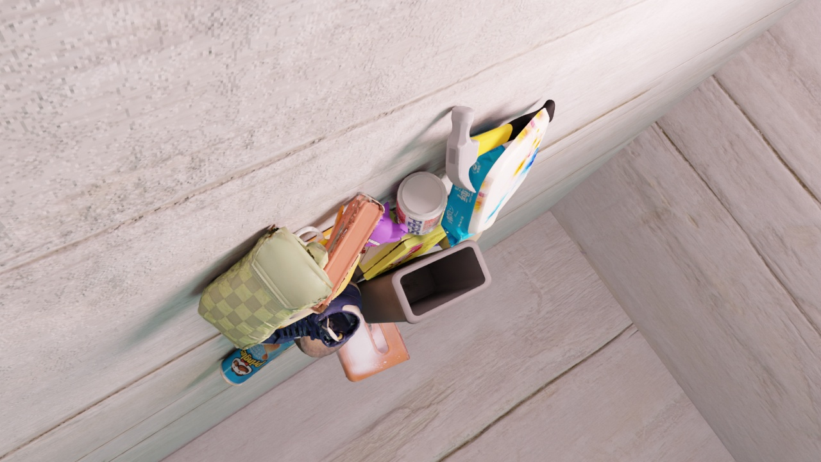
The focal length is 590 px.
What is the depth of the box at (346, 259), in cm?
83.0
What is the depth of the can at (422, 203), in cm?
96.5
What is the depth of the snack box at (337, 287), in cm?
96.1
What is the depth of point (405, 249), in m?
1.092
